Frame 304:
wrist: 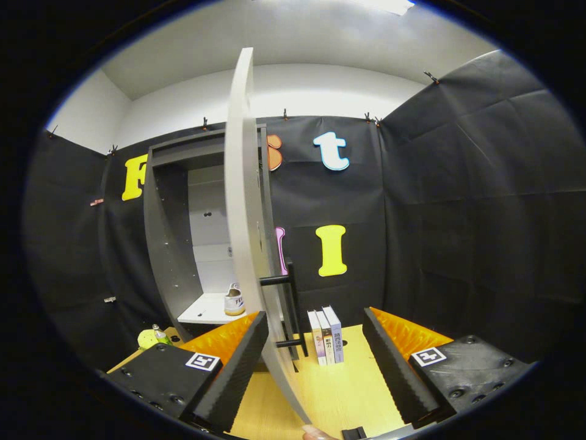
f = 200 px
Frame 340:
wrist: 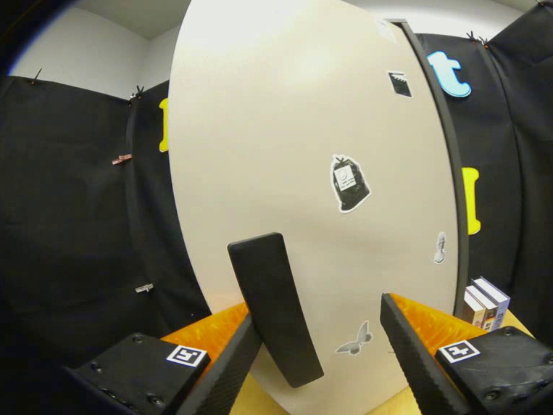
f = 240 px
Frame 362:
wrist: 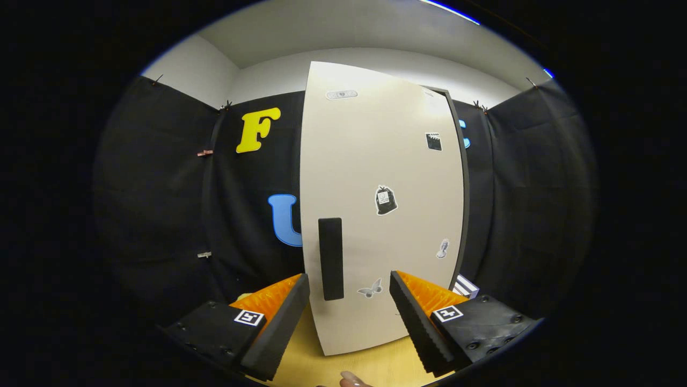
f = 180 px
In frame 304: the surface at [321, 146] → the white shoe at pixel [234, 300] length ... 96 centimeters
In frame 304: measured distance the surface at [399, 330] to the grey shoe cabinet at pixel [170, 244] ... 67 centimeters
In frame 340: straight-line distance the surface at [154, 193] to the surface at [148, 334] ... 72 centimeters
